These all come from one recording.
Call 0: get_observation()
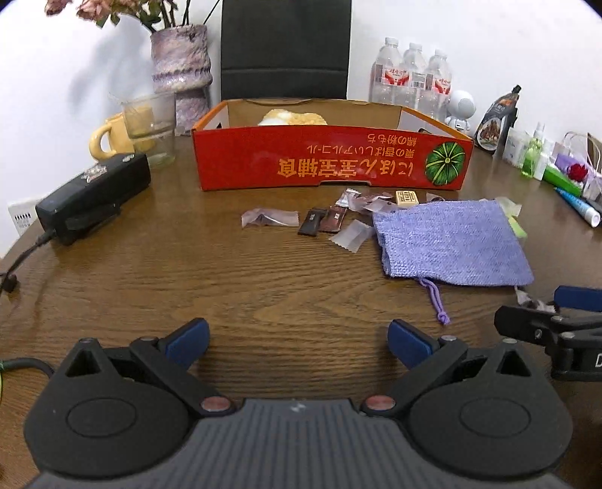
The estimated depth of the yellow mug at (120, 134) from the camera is 395 mm.
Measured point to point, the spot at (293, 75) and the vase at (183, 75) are 224 mm apart.
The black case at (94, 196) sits 234 mm from the camera.
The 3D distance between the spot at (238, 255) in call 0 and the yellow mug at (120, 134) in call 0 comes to 391 mm.
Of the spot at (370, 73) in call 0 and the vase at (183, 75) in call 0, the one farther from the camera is the spot at (370, 73) in call 0.
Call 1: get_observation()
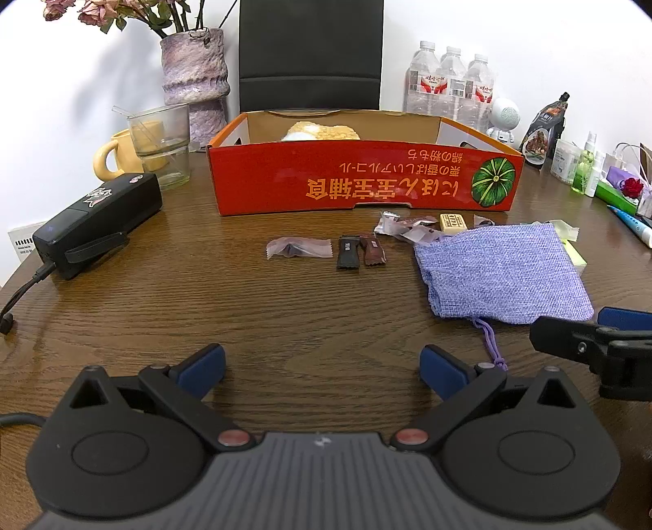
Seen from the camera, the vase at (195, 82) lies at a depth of 436 mm.
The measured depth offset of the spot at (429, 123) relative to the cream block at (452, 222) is 190 mm.
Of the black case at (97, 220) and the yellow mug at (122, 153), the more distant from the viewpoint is the yellow mug.
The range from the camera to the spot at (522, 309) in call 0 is 120 mm.
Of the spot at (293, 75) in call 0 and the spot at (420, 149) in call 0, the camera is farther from the spot at (293, 75) in call 0.
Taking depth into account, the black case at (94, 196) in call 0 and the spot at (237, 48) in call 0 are 404 mm apart.
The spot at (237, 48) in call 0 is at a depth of 433 mm.
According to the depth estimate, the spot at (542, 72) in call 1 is 508 mm from the camera.
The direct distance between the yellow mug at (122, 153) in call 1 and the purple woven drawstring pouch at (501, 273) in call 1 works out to 531 mm.
